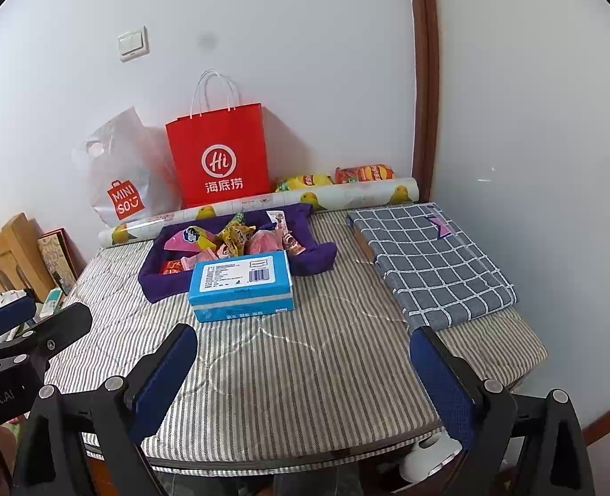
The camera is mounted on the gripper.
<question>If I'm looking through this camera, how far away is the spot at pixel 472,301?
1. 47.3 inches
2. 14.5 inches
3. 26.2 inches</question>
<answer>2</answer>
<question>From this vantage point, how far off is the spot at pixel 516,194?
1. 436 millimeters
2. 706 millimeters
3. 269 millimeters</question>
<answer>1</answer>
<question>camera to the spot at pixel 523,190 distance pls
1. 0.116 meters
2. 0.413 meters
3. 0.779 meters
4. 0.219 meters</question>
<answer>2</answer>
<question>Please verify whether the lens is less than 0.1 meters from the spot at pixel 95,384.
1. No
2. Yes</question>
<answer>1</answer>
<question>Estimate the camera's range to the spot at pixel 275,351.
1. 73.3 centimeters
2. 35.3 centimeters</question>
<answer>2</answer>
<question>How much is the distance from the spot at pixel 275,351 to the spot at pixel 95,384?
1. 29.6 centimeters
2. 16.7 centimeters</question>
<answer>1</answer>
